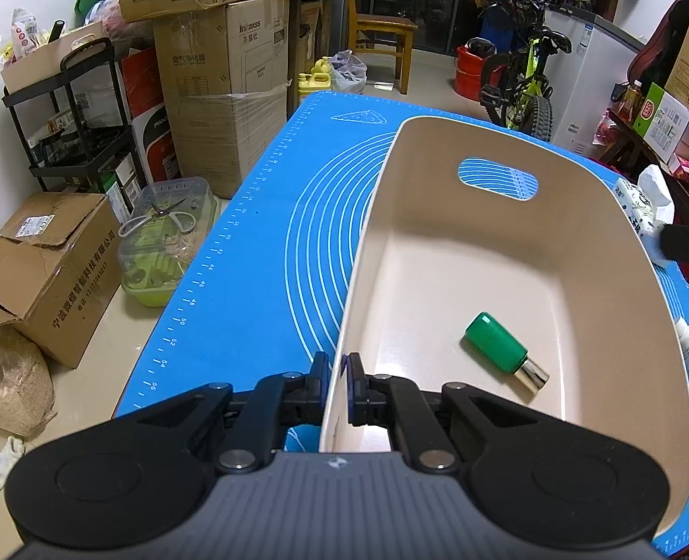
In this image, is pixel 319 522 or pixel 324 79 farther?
pixel 324 79

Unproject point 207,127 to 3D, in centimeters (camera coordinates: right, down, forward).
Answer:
(-38.7, -43.2, 84.0)

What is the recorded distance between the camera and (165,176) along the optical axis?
3.177ft

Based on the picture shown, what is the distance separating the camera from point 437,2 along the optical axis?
2.157 meters

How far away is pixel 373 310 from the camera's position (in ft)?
0.860

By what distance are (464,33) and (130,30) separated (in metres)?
2.824

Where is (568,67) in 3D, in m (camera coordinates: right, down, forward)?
(0.989, -0.933, 1.035)

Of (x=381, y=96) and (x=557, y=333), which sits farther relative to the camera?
(x=381, y=96)

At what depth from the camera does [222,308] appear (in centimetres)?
26.1

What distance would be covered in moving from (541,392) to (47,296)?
837 millimetres

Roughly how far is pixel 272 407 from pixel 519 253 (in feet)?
1.026

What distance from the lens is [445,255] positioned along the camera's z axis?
1.036ft

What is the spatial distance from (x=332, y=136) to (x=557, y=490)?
0.472 meters

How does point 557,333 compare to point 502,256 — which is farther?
point 502,256

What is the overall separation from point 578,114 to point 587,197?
4.390 feet

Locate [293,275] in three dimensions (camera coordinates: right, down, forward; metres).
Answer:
(-0.043, -0.004, 0.289)

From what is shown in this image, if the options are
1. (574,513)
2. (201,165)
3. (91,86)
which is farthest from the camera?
(201,165)

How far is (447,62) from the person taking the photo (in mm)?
2382

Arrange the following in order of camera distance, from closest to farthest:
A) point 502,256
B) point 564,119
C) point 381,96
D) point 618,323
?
point 618,323, point 502,256, point 564,119, point 381,96

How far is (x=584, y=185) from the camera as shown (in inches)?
9.68

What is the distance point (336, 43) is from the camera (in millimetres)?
1580

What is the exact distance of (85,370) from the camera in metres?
0.621

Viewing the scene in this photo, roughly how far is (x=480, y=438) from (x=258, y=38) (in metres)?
1.012
